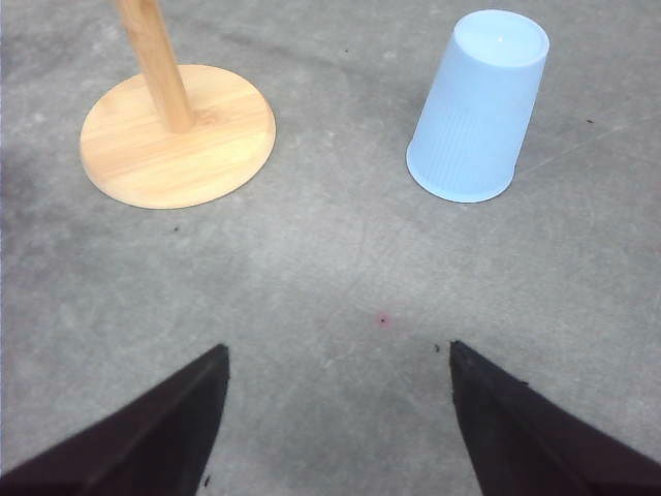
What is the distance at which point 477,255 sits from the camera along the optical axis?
12.79 inches

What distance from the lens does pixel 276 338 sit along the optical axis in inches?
11.39

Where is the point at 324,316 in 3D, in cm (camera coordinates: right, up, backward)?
(-0.9, -4.5, -29.7)

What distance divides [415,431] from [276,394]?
0.268ft

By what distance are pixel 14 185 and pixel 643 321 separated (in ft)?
1.471

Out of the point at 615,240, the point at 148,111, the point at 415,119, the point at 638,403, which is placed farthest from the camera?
the point at 415,119

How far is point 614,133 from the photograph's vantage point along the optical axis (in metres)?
0.392

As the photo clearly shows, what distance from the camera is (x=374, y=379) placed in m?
0.277

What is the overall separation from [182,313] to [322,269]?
9.4 cm

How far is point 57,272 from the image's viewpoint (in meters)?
0.310

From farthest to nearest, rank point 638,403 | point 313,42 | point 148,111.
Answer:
1. point 313,42
2. point 148,111
3. point 638,403

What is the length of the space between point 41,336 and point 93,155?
138 millimetres

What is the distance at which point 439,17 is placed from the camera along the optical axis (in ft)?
1.564

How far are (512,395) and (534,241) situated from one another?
0.261m

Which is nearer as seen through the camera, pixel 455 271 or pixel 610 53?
pixel 455 271

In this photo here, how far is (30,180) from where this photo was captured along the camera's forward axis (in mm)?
351

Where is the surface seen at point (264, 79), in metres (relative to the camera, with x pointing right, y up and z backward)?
(-0.067, 0.150, -0.419)

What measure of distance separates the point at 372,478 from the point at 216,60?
0.370 meters

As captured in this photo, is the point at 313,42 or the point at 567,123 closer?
the point at 567,123

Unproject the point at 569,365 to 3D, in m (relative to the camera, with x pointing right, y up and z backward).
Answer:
(0.139, -0.072, -0.285)

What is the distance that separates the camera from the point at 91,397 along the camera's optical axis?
268mm

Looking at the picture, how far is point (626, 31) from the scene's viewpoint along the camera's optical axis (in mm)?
471

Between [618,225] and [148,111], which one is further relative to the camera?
[148,111]
